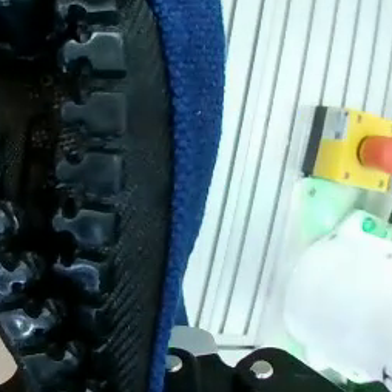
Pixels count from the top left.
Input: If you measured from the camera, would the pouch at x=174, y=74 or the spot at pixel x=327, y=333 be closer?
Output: pouch at x=174, y=74
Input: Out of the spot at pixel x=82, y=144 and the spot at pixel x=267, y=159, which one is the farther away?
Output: spot at pixel x=267, y=159
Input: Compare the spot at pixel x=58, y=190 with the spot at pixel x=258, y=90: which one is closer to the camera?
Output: spot at pixel x=58, y=190
